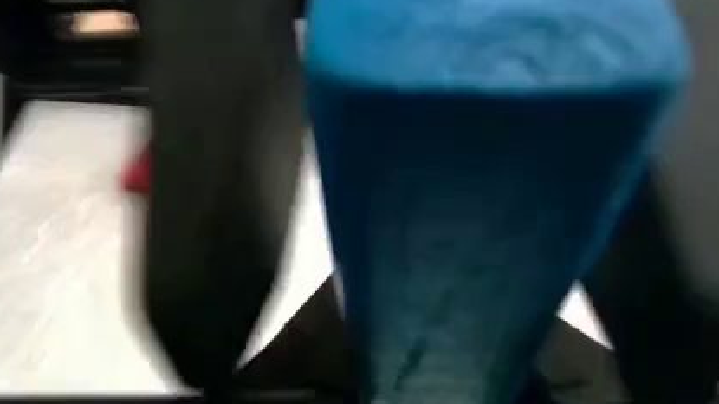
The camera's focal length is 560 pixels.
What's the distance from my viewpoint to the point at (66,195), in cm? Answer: 45.2 centimeters, roughly.
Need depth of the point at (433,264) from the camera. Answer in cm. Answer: It's 4.7 centimeters away.
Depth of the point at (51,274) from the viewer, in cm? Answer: Roughly 40.2 centimeters from the viewpoint.
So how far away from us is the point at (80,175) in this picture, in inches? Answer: About 18.4 inches.
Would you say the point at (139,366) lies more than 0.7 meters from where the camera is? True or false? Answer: false
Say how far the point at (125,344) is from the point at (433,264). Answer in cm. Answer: That's roughly 38.1 centimeters.
